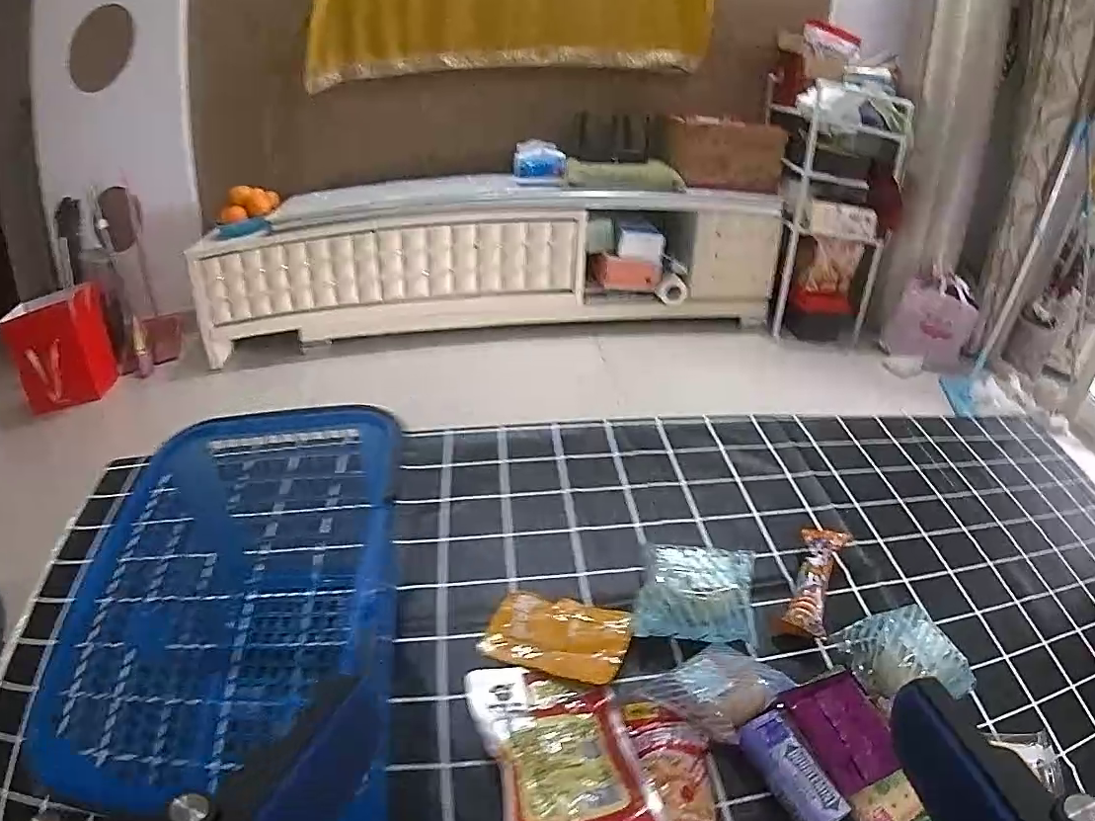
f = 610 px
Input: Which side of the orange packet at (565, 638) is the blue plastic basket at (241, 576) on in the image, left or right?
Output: left
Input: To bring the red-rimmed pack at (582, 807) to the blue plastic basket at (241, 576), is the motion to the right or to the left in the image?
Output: left
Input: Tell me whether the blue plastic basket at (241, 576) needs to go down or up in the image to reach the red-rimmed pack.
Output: down
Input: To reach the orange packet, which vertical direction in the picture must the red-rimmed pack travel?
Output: up
